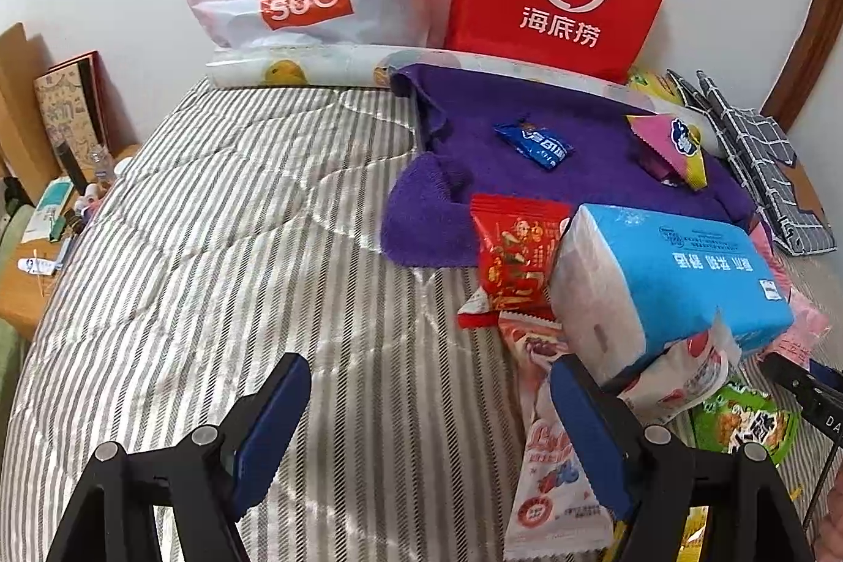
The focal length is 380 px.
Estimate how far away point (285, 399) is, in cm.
9.1
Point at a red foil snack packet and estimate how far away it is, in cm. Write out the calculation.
Position in the image: (520, 233)
Edges: (509, 310), (521, 198)
Size in the image = √((521 − 509)² + (310 − 198)²) = 113 px
Real size ≈ 5.6 cm
Distance from the camera = focal length × real size / size in the image = 380 × 5.6 / 113 = 18.8 cm
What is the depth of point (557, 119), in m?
0.343
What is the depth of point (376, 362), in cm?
17.0
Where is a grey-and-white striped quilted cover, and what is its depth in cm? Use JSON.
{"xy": [231, 250], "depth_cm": 19.8}
